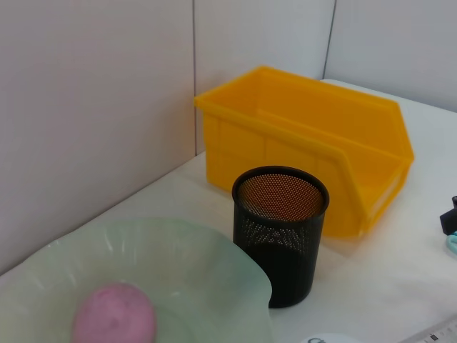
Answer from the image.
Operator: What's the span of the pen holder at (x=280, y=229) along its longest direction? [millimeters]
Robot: 128 mm
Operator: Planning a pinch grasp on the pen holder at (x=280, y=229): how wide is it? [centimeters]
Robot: 7.5 cm
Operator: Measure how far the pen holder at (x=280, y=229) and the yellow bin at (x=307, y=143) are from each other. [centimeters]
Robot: 10.9 cm
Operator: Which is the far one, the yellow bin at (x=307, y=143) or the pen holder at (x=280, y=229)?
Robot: the yellow bin
